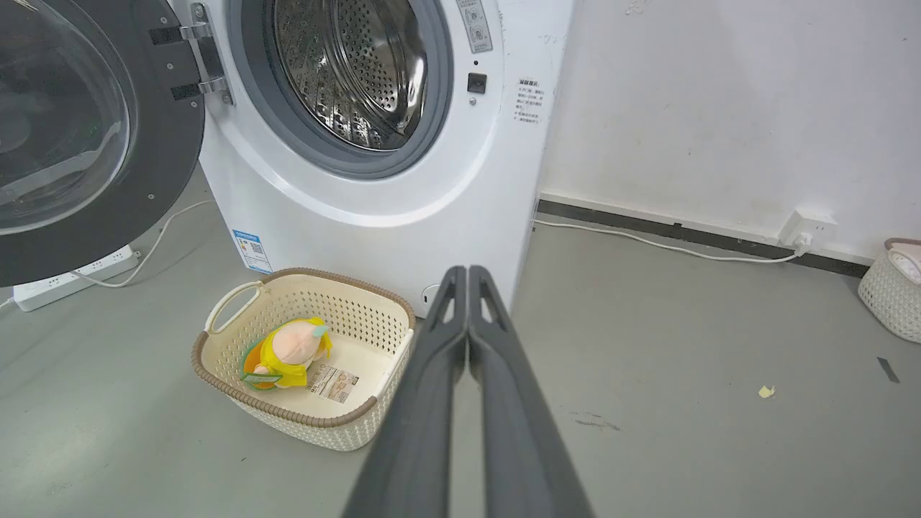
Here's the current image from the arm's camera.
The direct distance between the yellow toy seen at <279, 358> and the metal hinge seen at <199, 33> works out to 19 inches.
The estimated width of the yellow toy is 4 inches.
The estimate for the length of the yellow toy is 6 inches.
